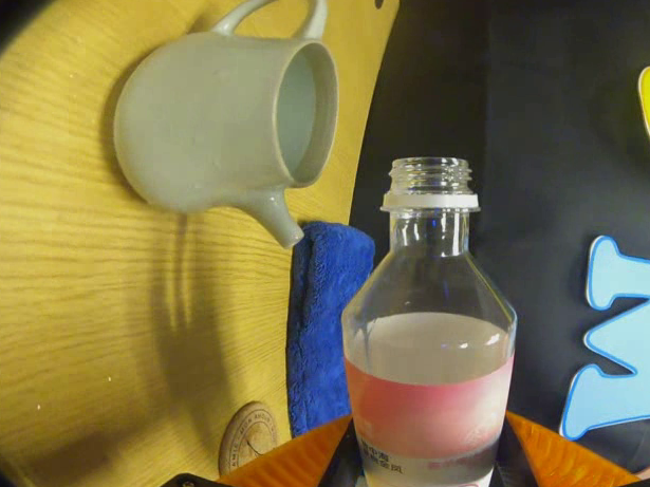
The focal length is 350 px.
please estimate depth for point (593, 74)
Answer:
14.6 inches
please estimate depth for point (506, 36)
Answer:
16.0 inches
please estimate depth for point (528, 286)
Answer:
15.8 inches
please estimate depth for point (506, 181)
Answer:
16.5 inches
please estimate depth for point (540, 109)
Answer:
16.3 inches
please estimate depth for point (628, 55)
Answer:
13.2 inches
